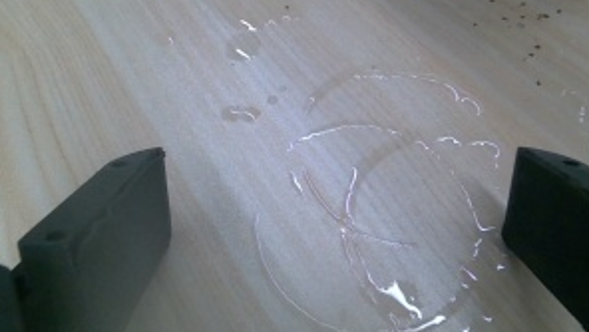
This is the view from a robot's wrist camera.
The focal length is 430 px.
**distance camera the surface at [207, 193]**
The scene depth at the surface at [207, 193] is 10.8 cm.

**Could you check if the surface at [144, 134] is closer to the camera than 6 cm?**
no

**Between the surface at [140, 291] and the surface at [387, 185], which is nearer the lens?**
Of the surface at [140, 291] and the surface at [387, 185], the one nearer the lens is the surface at [140, 291].

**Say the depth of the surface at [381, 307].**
Relative to the camera, the surface at [381, 307] sits at a depth of 9.6 cm.

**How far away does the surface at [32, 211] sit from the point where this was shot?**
Along the camera's viewing axis, the surface at [32, 211] is 10.7 cm out.

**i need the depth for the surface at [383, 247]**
The camera sees the surface at [383, 247] at a depth of 10.1 cm.

